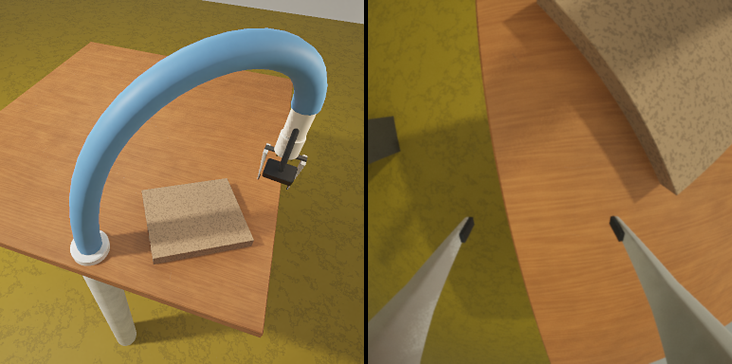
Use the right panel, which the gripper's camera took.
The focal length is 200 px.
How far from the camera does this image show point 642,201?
0.188 meters

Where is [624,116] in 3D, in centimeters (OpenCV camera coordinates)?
(6.6, -5.7, 15.9)

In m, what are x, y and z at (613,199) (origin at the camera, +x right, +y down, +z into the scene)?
(0.062, 0.017, 0.185)

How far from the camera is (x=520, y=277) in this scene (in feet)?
4.141

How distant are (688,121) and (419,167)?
1195 mm

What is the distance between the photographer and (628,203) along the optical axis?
18.8 centimetres

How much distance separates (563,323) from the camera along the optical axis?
0.260m

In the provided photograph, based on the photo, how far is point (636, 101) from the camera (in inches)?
4.92

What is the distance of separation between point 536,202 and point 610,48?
0.142 meters

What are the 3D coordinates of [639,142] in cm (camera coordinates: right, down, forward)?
(8.2, -3.6, 16.7)

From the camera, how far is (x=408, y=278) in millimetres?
1275

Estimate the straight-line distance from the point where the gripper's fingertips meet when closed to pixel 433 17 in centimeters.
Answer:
123.7

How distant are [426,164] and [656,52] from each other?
1.143 meters

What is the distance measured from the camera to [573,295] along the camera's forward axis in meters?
0.233

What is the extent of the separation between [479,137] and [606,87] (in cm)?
88.6

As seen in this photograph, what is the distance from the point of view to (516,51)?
136 mm

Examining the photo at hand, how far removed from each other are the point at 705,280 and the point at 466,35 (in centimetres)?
125.4

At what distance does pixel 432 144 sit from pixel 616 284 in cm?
105.5

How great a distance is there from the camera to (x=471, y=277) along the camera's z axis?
1.253m
